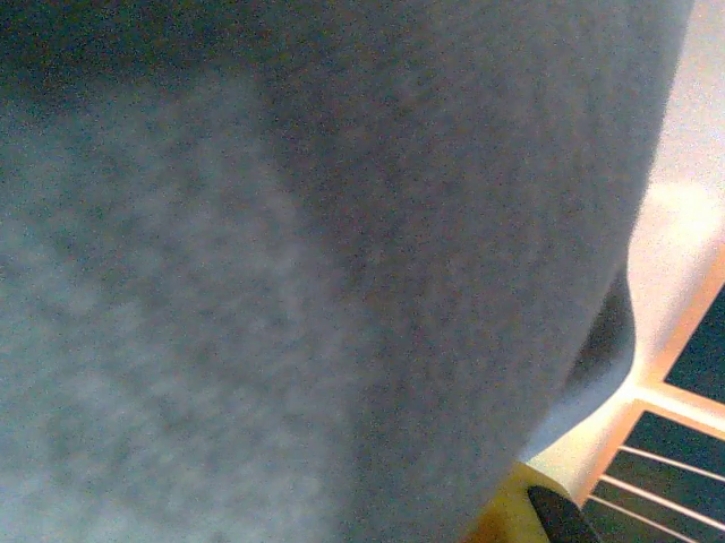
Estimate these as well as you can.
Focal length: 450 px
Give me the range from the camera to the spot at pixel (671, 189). 270 mm.
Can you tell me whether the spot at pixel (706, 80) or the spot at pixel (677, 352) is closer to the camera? The spot at pixel (706, 80).
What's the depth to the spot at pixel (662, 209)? 280 mm.
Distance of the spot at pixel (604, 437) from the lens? 445 mm.
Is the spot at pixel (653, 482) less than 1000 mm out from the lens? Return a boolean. True
